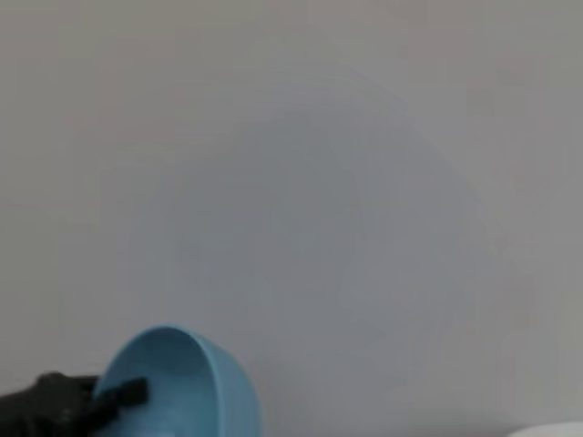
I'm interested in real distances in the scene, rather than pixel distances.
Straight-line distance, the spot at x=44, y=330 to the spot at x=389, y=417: 15.9 inches.
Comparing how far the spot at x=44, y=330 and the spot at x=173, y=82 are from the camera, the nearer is the spot at x=173, y=82.
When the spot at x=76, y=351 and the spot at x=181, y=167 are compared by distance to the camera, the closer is the spot at x=181, y=167.
